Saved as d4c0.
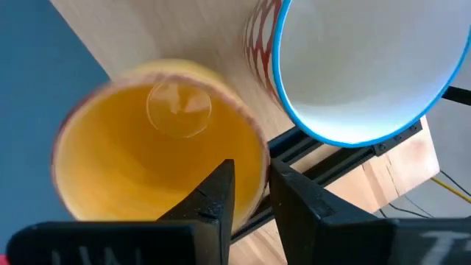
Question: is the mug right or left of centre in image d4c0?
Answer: Left.

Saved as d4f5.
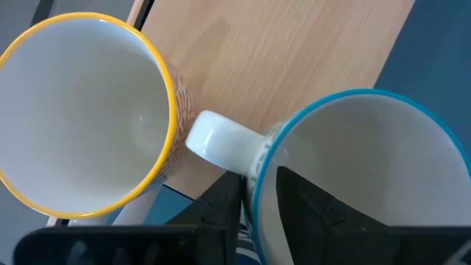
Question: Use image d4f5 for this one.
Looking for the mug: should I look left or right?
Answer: Right.

